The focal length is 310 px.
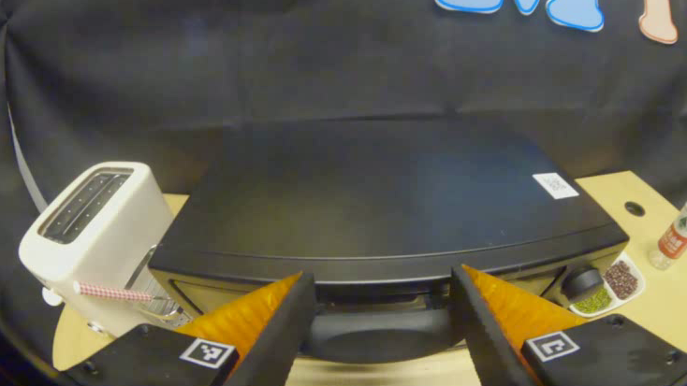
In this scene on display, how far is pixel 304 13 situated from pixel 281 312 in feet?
1.283

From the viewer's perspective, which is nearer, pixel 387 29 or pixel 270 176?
pixel 270 176

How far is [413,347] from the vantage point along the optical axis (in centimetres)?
15.0

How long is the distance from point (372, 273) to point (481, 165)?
158 millimetres

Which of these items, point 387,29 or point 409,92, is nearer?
point 387,29

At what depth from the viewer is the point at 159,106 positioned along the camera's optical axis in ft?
1.328

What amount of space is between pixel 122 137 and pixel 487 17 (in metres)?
0.664

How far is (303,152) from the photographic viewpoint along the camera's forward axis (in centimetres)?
27.6

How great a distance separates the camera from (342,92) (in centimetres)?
40.4

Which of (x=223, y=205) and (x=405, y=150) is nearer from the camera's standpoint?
(x=223, y=205)

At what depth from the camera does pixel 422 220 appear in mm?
190

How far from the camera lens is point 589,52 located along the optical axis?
0.340 metres

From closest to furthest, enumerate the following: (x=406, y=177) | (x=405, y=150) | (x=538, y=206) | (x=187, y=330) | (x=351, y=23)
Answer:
1. (x=187, y=330)
2. (x=538, y=206)
3. (x=406, y=177)
4. (x=405, y=150)
5. (x=351, y=23)

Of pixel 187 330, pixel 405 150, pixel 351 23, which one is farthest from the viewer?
pixel 351 23

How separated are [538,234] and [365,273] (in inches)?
4.59

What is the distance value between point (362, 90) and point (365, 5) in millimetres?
140

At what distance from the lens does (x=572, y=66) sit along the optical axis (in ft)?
1.184

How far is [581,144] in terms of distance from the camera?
0.461m

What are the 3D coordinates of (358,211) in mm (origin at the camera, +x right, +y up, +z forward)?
(10, -15, 201)

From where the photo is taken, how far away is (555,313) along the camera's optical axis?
86 mm

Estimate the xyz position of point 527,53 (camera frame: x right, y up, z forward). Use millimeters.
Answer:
(289, 239, 356)

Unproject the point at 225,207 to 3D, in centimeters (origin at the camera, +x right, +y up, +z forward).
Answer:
(-8.6, -1.4, 20.7)

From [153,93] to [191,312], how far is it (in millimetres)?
387
